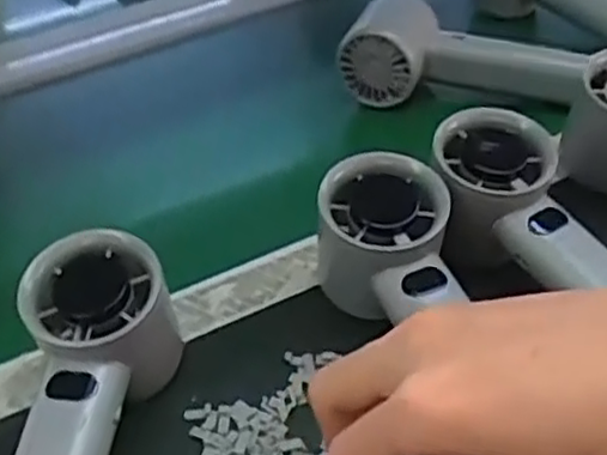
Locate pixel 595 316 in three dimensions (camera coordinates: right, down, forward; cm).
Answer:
(8.6, 2.6, 23.7)

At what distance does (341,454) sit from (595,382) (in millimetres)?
84

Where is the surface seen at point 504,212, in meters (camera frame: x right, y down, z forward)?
(0.091, -0.007, 0.367)

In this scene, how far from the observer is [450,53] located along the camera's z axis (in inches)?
20.99

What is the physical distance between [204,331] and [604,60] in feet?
0.820

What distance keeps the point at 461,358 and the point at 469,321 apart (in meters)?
0.015

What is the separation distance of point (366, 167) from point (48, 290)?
14.9 cm

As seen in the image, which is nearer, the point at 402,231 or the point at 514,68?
the point at 402,231

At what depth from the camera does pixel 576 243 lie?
0.358m

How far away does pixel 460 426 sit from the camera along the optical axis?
22.9 cm

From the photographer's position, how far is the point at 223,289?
0.407m

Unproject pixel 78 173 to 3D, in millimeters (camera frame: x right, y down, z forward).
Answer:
(-212, -50, 776)

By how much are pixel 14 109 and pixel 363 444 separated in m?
0.591

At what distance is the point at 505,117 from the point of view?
1.294 ft

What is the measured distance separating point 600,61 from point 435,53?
127mm

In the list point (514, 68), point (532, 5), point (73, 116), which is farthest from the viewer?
point (73, 116)

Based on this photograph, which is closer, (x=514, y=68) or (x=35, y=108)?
(x=514, y=68)

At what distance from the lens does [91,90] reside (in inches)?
27.60

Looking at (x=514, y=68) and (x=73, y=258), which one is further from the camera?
(x=514, y=68)

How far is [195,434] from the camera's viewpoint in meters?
0.335

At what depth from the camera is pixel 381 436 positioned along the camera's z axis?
24.2cm

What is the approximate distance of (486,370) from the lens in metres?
0.234

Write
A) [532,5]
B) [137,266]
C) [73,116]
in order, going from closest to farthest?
[137,266]
[532,5]
[73,116]
